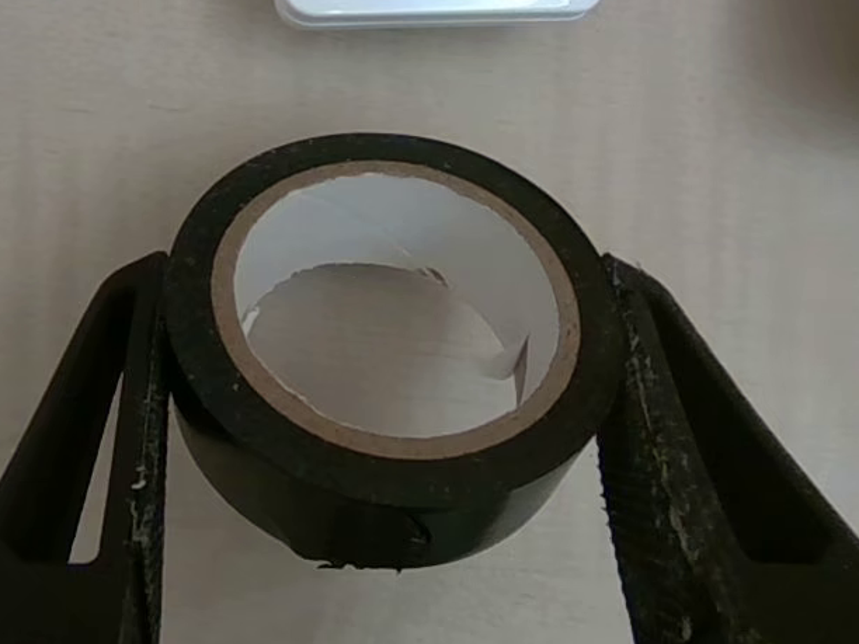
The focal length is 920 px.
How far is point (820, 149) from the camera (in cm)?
16.4
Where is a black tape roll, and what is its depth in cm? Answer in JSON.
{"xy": [365, 497], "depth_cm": 9.2}
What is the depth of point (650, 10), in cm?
15.6
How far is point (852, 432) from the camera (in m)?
0.169
